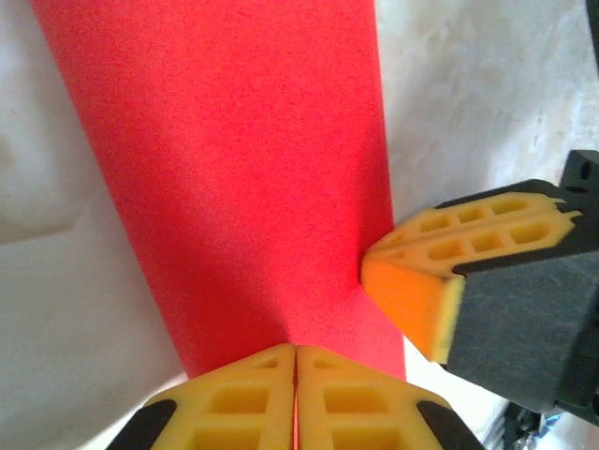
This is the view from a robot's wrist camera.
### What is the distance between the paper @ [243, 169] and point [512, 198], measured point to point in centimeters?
9.3

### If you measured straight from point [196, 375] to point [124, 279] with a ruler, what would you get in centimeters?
3.4

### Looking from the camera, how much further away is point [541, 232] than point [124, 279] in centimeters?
2.4

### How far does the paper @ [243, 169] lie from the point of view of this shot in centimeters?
9.3

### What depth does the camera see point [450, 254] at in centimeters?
11.7

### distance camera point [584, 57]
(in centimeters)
24.4

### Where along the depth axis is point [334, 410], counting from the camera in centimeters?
7.2

